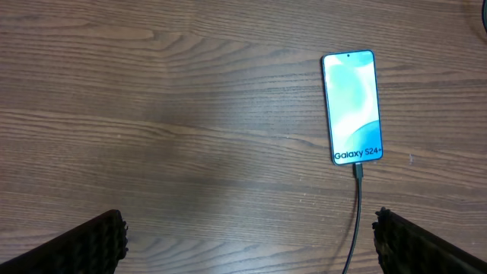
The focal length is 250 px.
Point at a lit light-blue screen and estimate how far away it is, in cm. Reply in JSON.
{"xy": [351, 106], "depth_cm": 34.8}
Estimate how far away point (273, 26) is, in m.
0.342
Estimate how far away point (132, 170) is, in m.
0.340
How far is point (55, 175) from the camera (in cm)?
33.3
